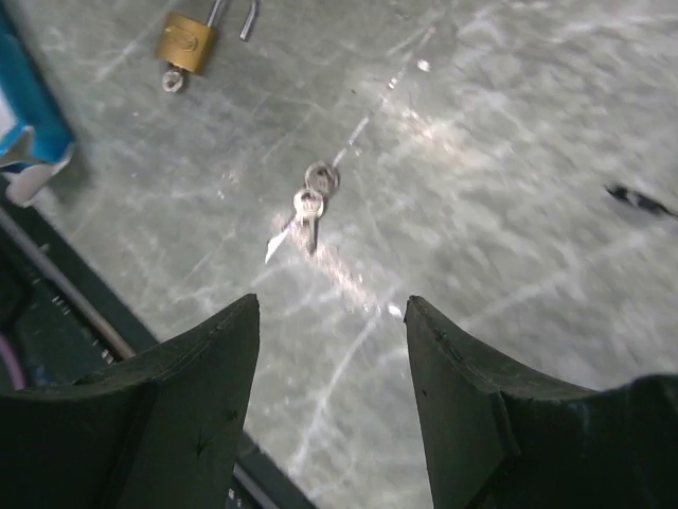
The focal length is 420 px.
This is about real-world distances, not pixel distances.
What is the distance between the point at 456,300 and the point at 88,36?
33.3 centimetres

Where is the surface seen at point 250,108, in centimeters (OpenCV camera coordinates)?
(-6.3, -9.5, 27.4)

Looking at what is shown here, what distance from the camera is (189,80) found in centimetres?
28.9

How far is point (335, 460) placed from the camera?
0.263 metres

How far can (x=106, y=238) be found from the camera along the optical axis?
31.7 cm

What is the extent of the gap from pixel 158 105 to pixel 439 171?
206mm

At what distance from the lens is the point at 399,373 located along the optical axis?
24.8 cm

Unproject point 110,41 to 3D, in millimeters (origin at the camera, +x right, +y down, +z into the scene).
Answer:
(-177, -158, 309)

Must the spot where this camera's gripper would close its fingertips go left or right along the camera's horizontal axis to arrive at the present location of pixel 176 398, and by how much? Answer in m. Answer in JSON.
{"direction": "left", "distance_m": 0.027}

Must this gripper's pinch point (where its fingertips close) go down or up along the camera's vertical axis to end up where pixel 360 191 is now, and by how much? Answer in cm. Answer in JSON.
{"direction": "up", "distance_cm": 5.5}

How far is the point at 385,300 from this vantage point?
0.250m

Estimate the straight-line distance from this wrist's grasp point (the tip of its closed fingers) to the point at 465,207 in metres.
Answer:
0.119

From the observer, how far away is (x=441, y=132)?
237 mm

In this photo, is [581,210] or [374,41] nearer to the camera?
[581,210]

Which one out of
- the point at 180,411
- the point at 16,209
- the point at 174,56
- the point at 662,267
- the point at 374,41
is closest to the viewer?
the point at 180,411

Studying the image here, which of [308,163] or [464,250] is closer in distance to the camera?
[464,250]

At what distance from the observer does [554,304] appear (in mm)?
221

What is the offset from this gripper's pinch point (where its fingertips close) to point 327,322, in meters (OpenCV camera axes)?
(-0.007, 0.026, 0.113)

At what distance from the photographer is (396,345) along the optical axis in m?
0.249

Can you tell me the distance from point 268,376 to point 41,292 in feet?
0.701

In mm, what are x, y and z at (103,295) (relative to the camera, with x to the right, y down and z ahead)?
(-190, 34, 323)

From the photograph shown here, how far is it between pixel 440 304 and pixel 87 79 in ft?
1.023

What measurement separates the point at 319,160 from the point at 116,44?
0.622ft

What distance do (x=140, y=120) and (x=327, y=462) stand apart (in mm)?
272

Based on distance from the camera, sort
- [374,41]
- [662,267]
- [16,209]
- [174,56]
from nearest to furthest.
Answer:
[662,267], [374,41], [174,56], [16,209]

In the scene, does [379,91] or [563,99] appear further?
[379,91]

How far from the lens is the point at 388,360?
0.821 feet
